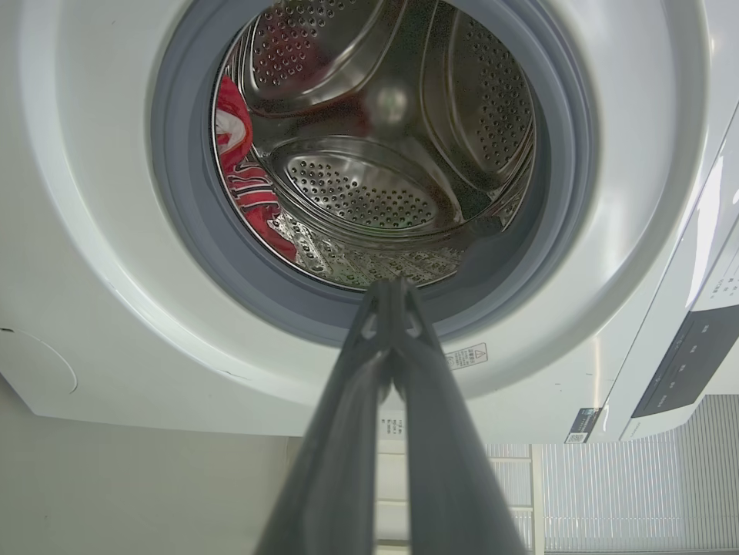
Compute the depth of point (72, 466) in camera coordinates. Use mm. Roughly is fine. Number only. 605
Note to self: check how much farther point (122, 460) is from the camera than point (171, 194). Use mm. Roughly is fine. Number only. 384
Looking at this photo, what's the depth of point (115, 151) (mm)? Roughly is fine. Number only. 311
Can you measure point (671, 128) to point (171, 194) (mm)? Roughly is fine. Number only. 388
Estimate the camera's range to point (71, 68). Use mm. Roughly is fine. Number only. 277
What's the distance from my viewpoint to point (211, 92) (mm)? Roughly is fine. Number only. 350
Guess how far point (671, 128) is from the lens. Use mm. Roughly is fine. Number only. 247
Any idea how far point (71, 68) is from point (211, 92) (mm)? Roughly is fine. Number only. 103
